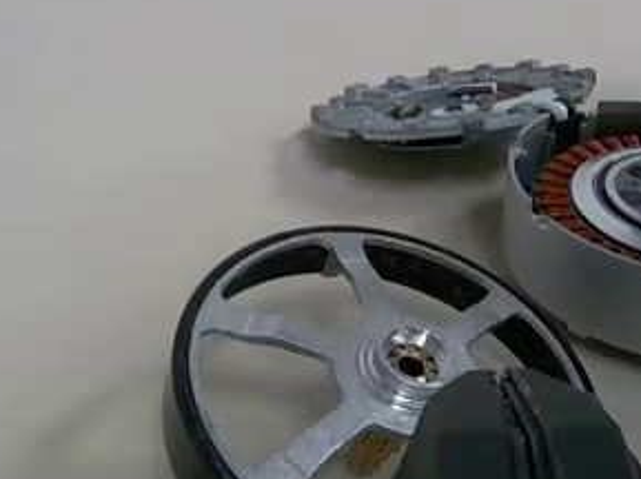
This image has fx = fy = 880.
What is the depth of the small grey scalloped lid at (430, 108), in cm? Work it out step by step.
Real size ~ 7.8 cm
Endpoints: (311, 118), (589, 97)
Size in pixels = sqrt((589 - 311)**2 + (118 - 97)**2) = 279 px
Distance = focal length * real size / size in pixels = 880 * 7.8 / 279 = 24.6 cm
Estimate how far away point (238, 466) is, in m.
0.12
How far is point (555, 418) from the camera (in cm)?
7.8
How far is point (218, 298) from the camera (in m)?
0.15
